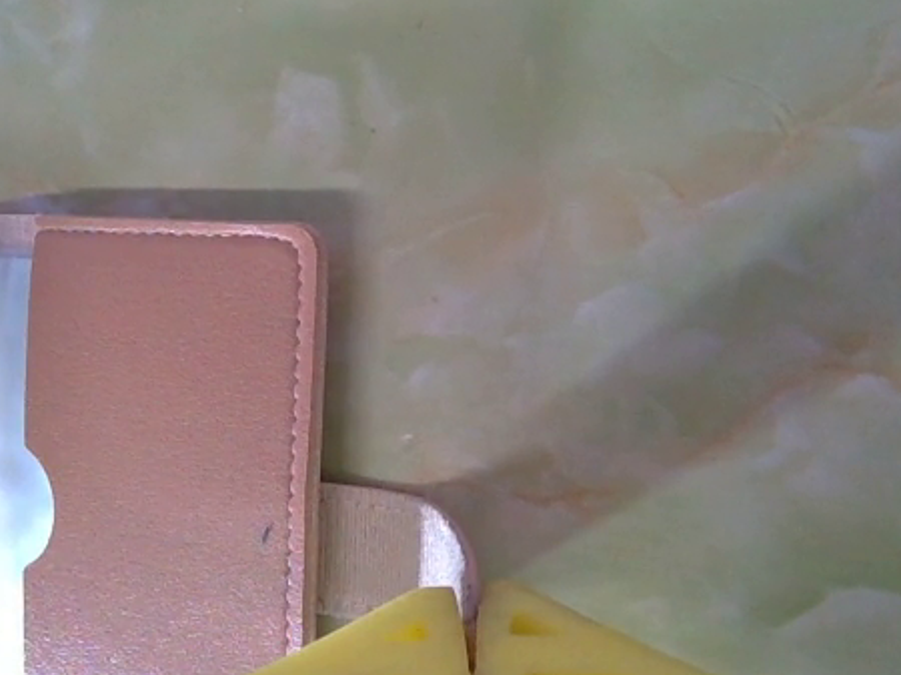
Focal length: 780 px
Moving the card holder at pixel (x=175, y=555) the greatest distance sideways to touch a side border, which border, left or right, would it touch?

Right.

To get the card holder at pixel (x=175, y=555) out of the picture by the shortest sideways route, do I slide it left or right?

Left.

